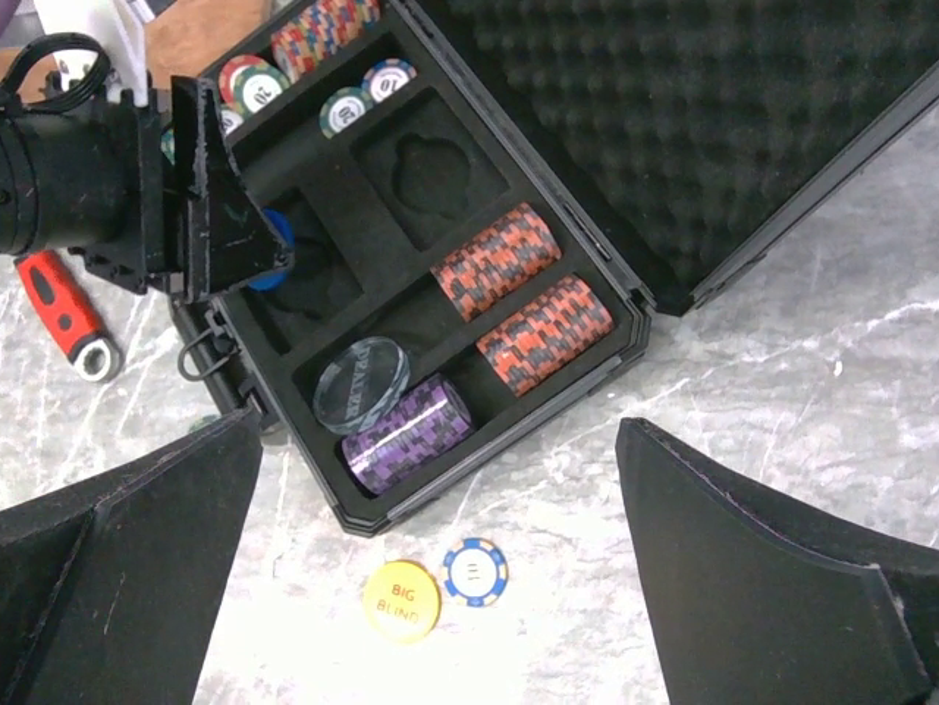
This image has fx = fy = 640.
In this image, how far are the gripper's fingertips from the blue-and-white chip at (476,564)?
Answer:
about 268 millimeters
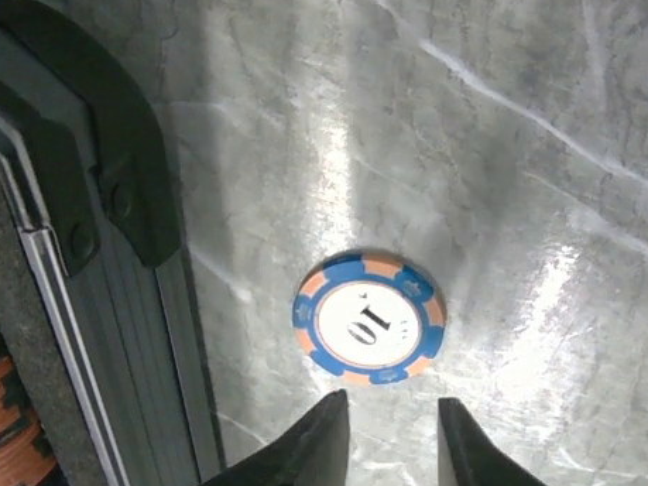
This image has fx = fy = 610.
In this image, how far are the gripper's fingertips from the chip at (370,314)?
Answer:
about 25 millimeters
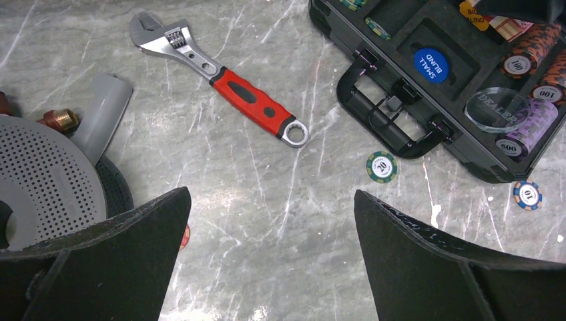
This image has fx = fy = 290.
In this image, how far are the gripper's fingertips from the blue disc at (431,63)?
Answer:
about 314 millimeters
